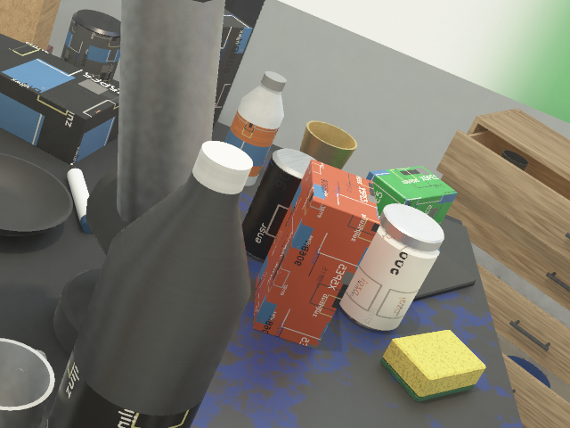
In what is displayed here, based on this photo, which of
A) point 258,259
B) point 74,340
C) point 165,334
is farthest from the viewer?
point 258,259

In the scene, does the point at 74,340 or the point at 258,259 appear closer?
the point at 74,340

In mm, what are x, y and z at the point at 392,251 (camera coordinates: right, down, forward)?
(115, 39, 952)

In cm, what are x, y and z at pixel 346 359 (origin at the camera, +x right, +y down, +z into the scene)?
(6.4, 15.2, 93.3)

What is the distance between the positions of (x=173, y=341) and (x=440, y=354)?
1.674 ft

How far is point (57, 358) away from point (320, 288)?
10.52 inches

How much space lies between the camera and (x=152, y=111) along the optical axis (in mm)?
654

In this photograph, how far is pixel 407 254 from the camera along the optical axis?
3.112ft

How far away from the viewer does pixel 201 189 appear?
487mm

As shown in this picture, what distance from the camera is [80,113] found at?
40.55 inches

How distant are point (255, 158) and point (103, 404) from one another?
0.667 m

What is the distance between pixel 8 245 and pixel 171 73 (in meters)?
0.333

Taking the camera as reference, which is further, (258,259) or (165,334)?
(258,259)

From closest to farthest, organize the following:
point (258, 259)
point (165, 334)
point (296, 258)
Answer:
1. point (165, 334)
2. point (296, 258)
3. point (258, 259)

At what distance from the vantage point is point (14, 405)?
614 millimetres

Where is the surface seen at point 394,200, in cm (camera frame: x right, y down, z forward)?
(14.2, -1.8, 115.9)

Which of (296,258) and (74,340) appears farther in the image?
(296,258)

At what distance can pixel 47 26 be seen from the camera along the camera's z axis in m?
2.662

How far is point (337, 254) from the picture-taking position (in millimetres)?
872

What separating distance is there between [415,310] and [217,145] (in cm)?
63.1

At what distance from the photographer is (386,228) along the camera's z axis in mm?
958

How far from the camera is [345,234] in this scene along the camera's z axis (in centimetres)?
86.1

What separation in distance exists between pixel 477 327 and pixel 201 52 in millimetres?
610
